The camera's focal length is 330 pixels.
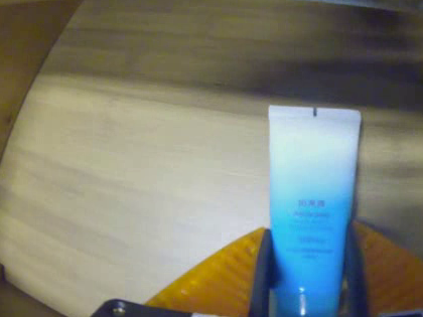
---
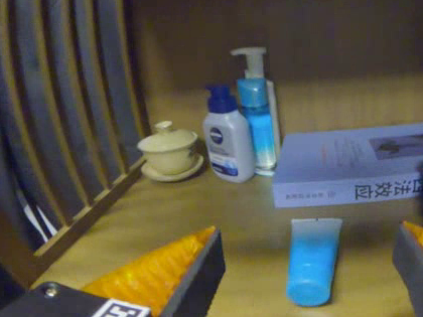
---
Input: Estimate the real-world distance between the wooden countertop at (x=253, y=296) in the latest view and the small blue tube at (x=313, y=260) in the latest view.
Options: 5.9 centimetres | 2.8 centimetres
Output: 5.9 centimetres
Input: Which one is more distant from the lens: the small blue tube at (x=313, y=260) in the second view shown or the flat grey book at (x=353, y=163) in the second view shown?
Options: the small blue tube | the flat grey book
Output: the flat grey book
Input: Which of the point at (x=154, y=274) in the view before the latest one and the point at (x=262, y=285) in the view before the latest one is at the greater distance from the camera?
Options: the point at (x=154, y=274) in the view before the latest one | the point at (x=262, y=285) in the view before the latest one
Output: the point at (x=154, y=274) in the view before the latest one
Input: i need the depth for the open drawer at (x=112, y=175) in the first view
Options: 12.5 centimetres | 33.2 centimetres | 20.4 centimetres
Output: 20.4 centimetres
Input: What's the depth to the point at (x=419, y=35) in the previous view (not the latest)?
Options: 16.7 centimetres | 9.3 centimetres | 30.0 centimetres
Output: 16.7 centimetres
